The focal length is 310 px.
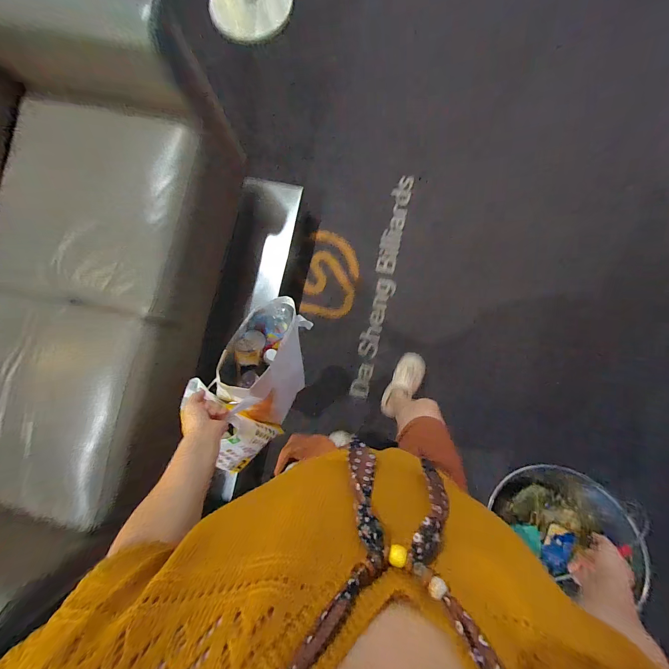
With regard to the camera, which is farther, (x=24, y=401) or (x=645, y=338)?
(x=645, y=338)

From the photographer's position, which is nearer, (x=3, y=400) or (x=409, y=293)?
(x=3, y=400)

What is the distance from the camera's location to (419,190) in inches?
55.30

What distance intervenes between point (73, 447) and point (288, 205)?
1.07 m

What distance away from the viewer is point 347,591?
0.18 metres

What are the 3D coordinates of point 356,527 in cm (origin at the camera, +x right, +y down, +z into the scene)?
(1.7, 14.4, 23.1)

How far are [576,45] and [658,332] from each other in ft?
5.23

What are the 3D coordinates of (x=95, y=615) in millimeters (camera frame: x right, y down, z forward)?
(-141, 166, 183)

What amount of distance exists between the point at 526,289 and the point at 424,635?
5.189ft

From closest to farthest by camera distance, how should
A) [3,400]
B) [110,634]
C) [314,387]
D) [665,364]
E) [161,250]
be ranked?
1. [110,634]
2. [3,400]
3. [161,250]
4. [314,387]
5. [665,364]

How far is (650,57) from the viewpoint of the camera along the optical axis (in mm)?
1528

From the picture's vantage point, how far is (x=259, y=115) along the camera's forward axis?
1.38m

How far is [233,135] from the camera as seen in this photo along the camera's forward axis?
3.374 ft

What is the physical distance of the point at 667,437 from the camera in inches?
58.82

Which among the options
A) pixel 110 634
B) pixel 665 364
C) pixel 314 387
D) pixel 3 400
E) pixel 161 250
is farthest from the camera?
pixel 665 364

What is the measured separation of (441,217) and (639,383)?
1.35 m

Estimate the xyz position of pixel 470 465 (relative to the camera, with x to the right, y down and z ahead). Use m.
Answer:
(0.580, 0.560, 1.326)

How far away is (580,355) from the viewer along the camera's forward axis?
4.948 ft

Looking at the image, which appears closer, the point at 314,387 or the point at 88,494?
the point at 88,494

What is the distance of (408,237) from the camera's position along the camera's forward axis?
4.653ft

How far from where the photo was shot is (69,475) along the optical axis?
0.87m

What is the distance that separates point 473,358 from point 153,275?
130.1 centimetres

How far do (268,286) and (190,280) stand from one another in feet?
1.17
